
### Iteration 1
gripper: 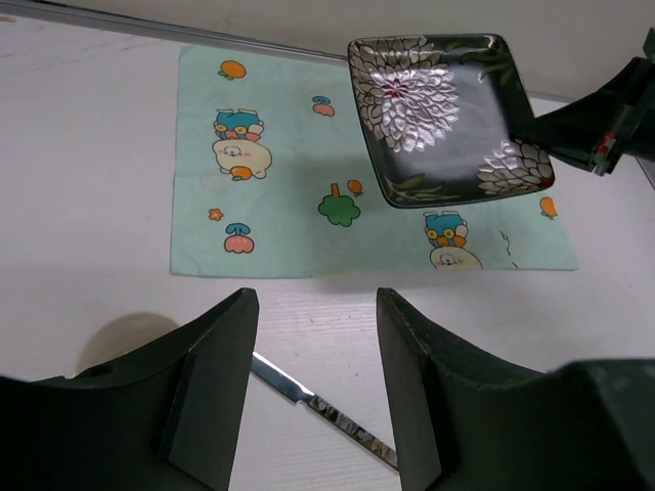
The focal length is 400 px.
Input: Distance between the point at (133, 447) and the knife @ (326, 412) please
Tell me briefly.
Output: Somewhere around 35 cm.
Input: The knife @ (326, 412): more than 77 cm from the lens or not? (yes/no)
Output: no

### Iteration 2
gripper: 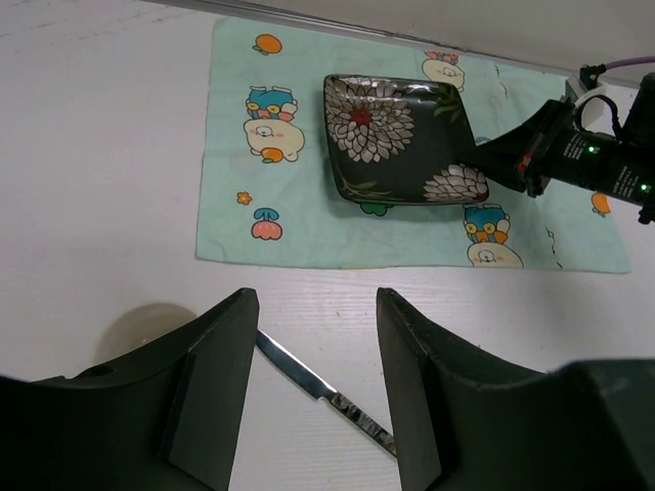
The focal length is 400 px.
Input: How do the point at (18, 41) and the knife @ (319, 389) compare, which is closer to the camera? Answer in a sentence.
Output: The knife @ (319, 389) is nearer the lens.
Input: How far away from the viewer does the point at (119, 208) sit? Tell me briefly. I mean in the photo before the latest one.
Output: Depth: 43 cm.
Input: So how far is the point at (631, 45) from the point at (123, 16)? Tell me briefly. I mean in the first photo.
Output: Roughly 87 cm.
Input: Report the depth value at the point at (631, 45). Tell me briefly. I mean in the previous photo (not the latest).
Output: 74 cm from the camera.
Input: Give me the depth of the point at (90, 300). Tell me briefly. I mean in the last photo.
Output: Somewhere near 36 cm.
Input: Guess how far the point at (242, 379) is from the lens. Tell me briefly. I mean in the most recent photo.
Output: 13 cm.
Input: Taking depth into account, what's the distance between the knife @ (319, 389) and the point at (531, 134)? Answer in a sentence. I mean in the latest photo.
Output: I get 36 cm.
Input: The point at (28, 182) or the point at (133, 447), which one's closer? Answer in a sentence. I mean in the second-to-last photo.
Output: That would be the point at (133, 447).
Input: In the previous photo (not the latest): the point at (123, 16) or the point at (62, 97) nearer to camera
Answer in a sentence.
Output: The point at (62, 97) is the nearer one.
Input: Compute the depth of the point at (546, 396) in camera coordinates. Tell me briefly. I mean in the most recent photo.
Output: 4 cm, roughly.
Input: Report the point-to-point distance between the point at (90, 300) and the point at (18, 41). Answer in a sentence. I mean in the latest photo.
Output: That's roughly 33 cm.
